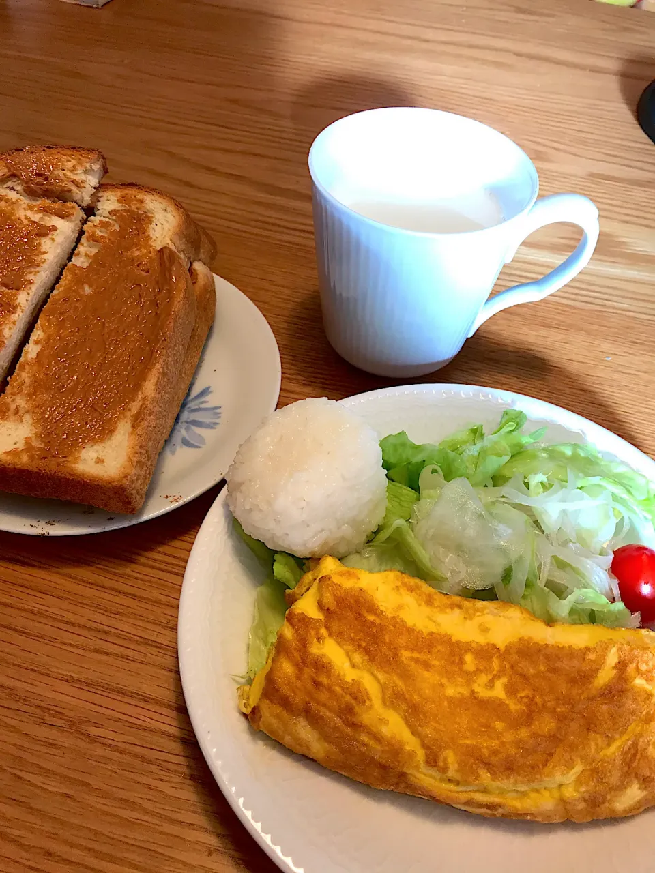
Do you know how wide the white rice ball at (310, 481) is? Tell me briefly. 2.1 inches, roughly.
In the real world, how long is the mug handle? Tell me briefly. Approximately 2.7 inches.
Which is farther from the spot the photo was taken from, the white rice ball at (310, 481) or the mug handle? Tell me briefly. Looks like the mug handle.
